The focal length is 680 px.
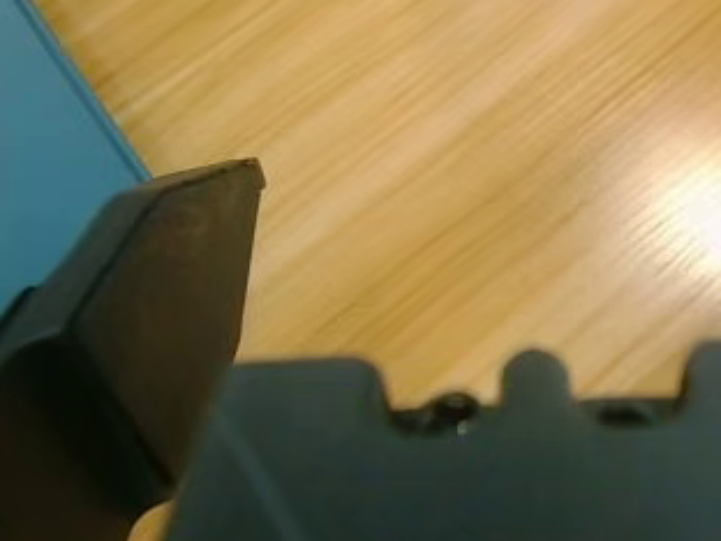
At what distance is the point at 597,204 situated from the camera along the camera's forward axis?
10.83 inches

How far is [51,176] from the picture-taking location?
307 mm

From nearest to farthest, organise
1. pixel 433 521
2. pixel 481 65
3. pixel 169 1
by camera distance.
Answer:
pixel 433 521
pixel 481 65
pixel 169 1

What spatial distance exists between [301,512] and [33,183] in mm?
290

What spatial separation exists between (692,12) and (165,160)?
0.23 metres

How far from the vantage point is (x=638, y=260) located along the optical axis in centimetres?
27.1

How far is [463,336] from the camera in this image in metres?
0.28

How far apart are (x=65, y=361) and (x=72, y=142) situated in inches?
9.74

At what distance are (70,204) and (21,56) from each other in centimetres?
6.6

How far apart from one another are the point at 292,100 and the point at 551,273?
0.13 meters

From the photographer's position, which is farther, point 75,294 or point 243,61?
point 243,61

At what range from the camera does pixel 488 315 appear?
0.28 meters

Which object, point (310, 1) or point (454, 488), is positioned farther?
point (310, 1)

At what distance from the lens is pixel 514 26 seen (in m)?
0.29

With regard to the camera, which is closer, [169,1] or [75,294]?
[75,294]

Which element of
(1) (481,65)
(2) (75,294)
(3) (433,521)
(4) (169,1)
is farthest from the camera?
(4) (169,1)

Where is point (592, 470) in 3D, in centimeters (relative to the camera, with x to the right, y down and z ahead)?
(1.6, 1.4, 4.8)

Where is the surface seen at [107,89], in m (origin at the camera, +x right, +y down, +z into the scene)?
(-0.102, -0.076, 0.308)

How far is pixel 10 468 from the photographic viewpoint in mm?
80

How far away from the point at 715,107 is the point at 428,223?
5.34 inches

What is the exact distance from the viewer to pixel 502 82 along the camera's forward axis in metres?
0.29

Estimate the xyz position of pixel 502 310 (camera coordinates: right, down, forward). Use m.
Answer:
(0.057, 0.017, 0.278)

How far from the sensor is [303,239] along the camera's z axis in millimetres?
291
